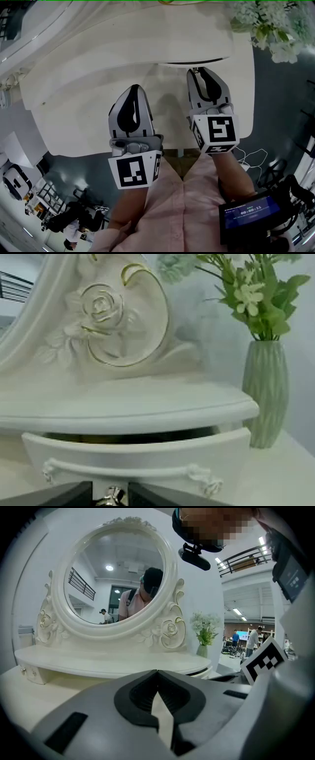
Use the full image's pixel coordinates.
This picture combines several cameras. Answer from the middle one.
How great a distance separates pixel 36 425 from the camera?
0.351ft

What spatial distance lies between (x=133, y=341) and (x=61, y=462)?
0.173 metres

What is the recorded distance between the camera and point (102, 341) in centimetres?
22.0

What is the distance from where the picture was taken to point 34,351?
226 millimetres

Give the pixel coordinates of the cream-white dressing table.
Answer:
(309, 494)

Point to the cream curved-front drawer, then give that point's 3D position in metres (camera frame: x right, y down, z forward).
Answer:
(133, 453), at (-0.013, 0.044, 0.096)

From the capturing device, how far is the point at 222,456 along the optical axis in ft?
0.354

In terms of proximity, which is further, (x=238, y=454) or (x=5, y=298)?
(x=5, y=298)

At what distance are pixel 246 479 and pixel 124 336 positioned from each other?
0.713ft

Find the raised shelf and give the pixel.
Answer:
[107, 404]

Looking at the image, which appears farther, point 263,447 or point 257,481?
point 263,447

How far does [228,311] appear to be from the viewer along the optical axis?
0.890 feet

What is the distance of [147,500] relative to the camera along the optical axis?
76 mm

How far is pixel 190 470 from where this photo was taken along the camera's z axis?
4.03 inches

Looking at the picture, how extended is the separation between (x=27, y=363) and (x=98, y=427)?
23.3cm

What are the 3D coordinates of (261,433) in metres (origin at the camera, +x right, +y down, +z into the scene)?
(0.124, 0.058, 0.190)

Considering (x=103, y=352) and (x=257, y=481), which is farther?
(x=103, y=352)

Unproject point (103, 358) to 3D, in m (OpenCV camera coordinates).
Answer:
(-0.073, -0.030, 0.224)

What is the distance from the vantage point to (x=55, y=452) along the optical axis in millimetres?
92

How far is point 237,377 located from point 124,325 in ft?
0.625
